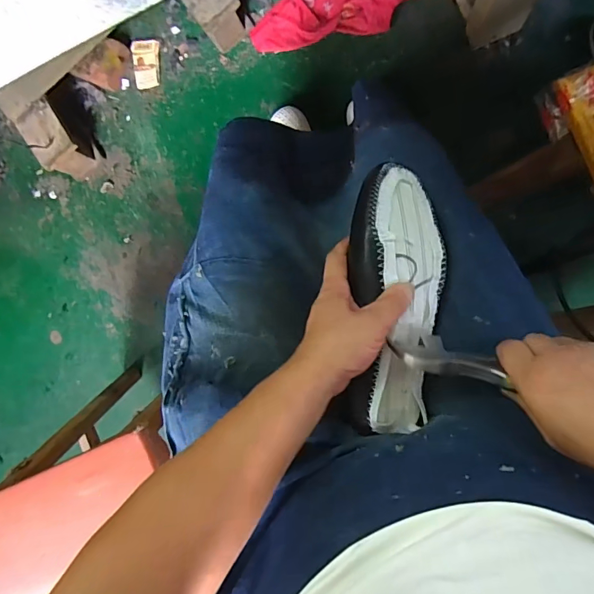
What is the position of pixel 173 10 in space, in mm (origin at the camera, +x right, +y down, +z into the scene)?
(-299, -692, 1028)

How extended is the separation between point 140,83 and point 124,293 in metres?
0.521

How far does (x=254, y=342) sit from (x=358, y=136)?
0.845ft

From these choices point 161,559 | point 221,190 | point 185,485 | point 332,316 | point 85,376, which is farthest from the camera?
point 85,376

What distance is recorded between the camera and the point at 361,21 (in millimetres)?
933

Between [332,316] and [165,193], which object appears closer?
[332,316]

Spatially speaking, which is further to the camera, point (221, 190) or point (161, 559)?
point (221, 190)

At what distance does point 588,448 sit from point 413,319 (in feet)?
0.514

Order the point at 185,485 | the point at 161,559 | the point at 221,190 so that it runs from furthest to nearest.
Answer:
the point at 221,190 → the point at 185,485 → the point at 161,559

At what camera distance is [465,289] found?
398mm

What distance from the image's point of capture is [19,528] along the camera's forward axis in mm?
566

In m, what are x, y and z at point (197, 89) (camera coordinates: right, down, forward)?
(-0.241, -0.500, 1.028)

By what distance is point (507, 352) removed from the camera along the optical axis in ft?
1.107

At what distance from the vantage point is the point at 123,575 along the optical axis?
252mm

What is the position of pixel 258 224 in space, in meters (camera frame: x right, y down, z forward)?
(-0.044, -0.082, 0.478)

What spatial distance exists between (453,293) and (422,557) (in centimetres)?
23.4

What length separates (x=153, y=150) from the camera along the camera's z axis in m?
1.057

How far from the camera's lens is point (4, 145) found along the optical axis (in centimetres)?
113.9

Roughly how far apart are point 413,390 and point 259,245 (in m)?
0.218

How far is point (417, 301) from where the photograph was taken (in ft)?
1.263

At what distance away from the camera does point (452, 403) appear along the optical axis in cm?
38.9

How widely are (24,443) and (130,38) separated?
107.5 centimetres

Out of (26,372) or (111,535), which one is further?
(26,372)
